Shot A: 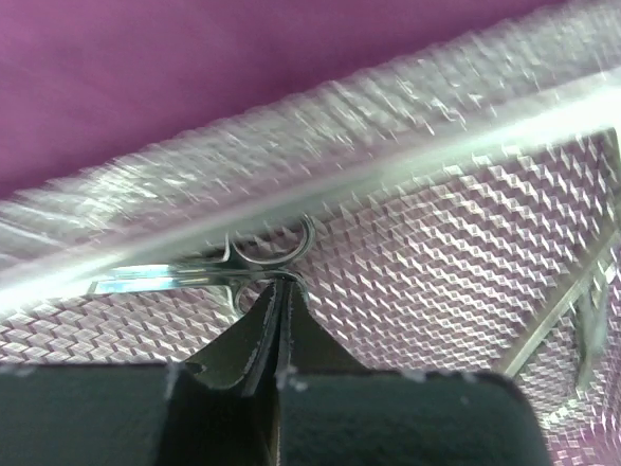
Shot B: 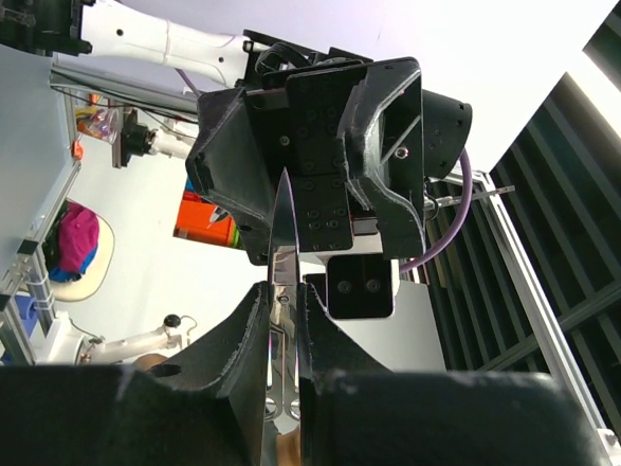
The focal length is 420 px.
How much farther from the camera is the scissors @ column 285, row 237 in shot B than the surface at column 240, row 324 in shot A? 39 millimeters
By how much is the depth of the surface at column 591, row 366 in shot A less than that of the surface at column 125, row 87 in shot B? 551 millimeters
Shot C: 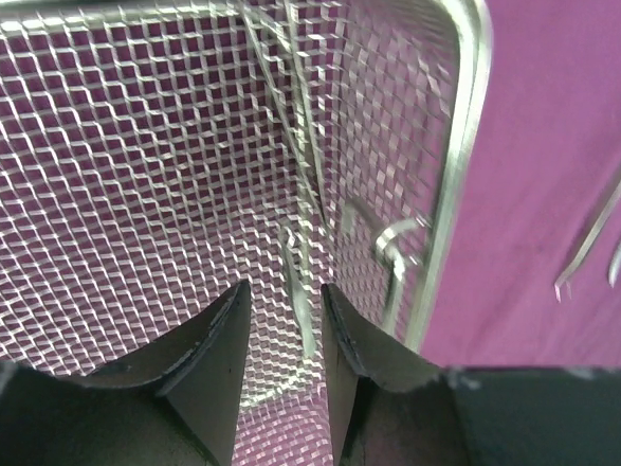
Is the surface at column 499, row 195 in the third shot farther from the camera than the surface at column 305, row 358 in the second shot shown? yep
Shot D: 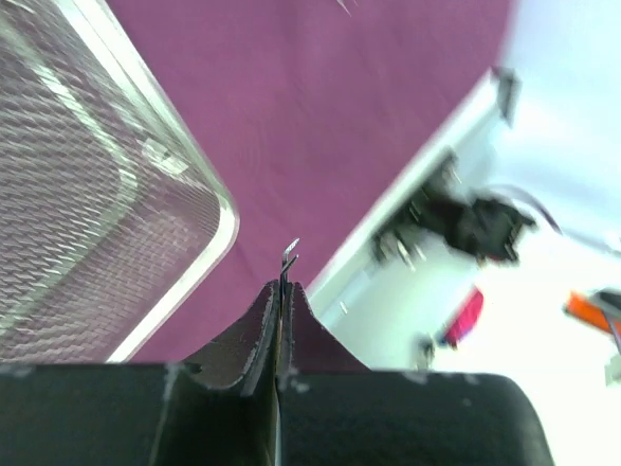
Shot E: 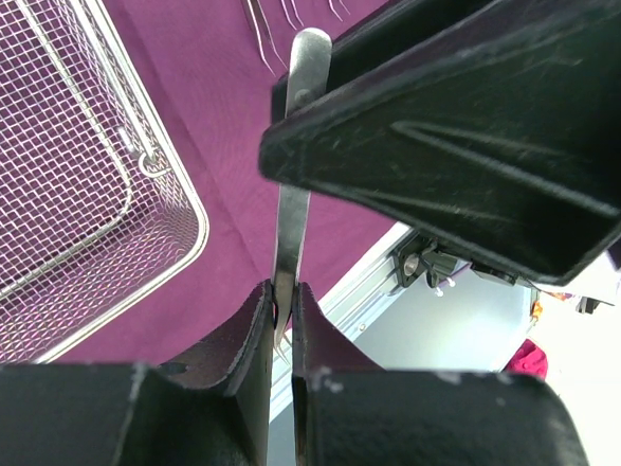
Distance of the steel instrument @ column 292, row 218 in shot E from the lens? 120 millimeters
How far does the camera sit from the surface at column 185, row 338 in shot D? 343 millimeters
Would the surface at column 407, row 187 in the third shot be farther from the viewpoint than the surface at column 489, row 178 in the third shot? nope
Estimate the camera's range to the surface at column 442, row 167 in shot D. 612 millimeters
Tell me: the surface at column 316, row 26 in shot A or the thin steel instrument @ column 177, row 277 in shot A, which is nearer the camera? the surface at column 316, row 26 in shot A
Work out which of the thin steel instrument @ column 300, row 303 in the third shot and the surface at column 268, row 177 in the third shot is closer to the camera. the surface at column 268, row 177 in the third shot
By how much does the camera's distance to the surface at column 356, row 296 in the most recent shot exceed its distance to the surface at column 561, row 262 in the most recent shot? 407 millimeters
